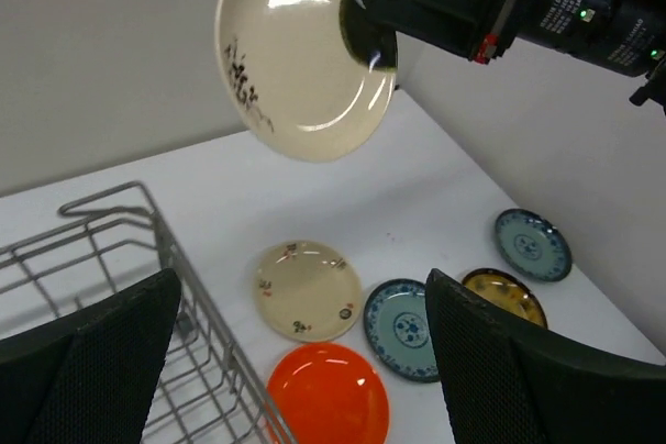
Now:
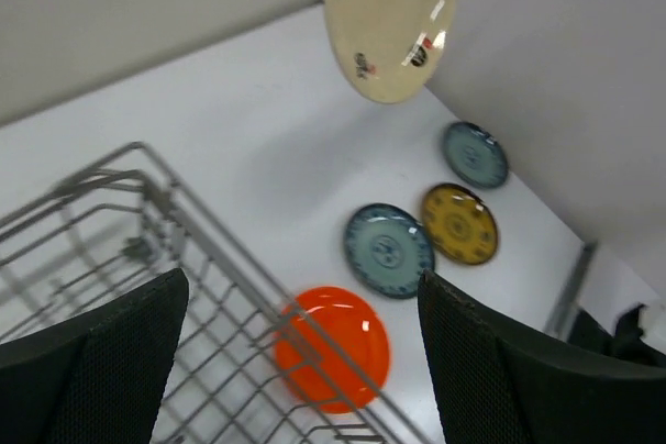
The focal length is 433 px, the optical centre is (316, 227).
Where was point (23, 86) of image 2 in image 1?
[102, 142]
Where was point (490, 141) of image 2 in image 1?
[551, 230]
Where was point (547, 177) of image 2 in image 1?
[619, 277]
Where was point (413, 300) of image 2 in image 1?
[433, 382]
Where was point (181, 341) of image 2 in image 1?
[177, 379]
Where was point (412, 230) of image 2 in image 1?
hidden
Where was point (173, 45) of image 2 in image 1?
[237, 119]
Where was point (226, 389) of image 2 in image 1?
[207, 437]
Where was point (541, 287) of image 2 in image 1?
hidden
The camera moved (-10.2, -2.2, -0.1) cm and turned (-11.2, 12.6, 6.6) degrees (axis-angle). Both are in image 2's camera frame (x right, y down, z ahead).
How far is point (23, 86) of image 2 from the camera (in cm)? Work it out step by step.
Same point in image 1: (102, 142)
Lens distortion: small
Without the rotation = (102, 142) rotated by (11.2, -12.6, -6.6) degrees = (-69, 65)
Parallax in x = -69 − 23 = -92 px
Pixels from centre = -69 − 316 = -385 px
Depth = (focal length × move right − pixels from centre × move ahead) / parallax = (433 × (-10.2) − (-385) × (-0.1)) / (-92) = (-4416.6 − 38.5) / (-92) = -4455.1 / (-92) = 48.4 cm
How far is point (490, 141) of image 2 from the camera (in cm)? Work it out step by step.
Same point in image 1: (551, 230)
Lens distortion: small
Without the rotation = (551, 230) rotated by (11.2, -12.6, -6.6) degrees = (437, 127)
Parallax in x = 437 − 490 = -53 px
Pixels from centre = 437 − 316 = 121 px
Depth = (focal length × move right − pixels from centre × move ahead) / parallax = (433 × (-10.2) − 121 × (-0.1)) / (-53) = (-4416.6 − (-12.1)) / (-53) = -4404.5 / (-53) = 83.1 cm
